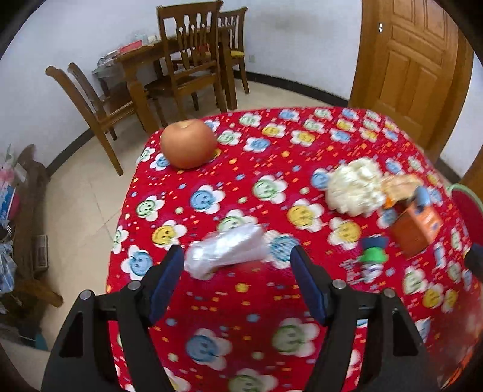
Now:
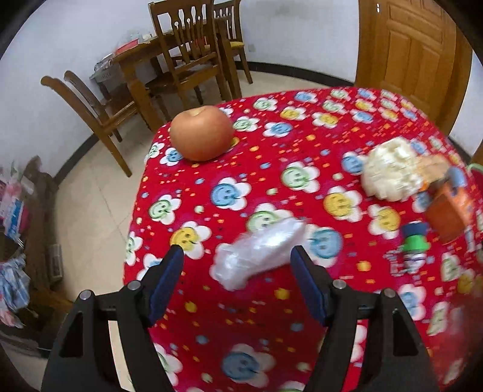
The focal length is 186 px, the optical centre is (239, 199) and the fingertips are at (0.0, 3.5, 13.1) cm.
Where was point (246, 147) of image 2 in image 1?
[226, 159]
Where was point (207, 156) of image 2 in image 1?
[191, 164]
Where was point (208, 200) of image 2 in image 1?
[187, 203]
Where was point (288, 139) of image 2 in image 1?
[264, 154]
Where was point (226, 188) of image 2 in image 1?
[204, 194]
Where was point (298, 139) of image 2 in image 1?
[274, 154]
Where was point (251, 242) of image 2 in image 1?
[216, 240]
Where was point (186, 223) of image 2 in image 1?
[167, 221]
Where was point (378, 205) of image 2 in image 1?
[340, 218]
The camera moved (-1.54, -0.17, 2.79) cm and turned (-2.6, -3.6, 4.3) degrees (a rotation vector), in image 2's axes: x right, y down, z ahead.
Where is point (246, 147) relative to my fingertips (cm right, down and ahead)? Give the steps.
Same point in image 1: (226, 159)
Lens distortion: small
Without the rotation = (226, 159) rotated by (2.6, 3.6, -4.3) degrees = (234, 151)
Parallax in x = 234 - 246 = -12 px
Pixels from centre = 234 - 239 = -5 px
Depth = (focal length * move right - pixels from centre * move ahead) / parallax = (186 * (-1.54) - (-5) * 2.79) / (-12) = (-286.44 - (-13.95)) / (-12) = -272.49 / (-12) = 22.7 cm
Right of the camera ~ 0.9 cm
Down from the camera ~ -6.5 cm
From the fingertips = (right, down, depth) - fingertips = (0.9, -6.5, 22.7) - (0.0, 3.5, 13.1) = (0.9, -10.0, 9.6) cm
Between the fingers? no
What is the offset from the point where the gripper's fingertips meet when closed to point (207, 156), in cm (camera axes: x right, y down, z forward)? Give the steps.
Same point in image 1: (191, 164)
Lens distortion: small
Without the rotation = (191, 164) rotated by (2.6, 3.6, -4.3) degrees = (200, 159)
Parallax in x = 200 - 207 = -7 px, too small to triangulate
Depth ~ 20.9 cm
Right of the camera ~ -3.6 cm
Down from the camera ~ -5.0 cm
From the fingertips = (right, down, depth) - fingertips = (-3.6, -5.0, 20.9) - (0.0, 3.5, 13.1) = (-3.6, -8.5, 7.8) cm
Between the fingers? no
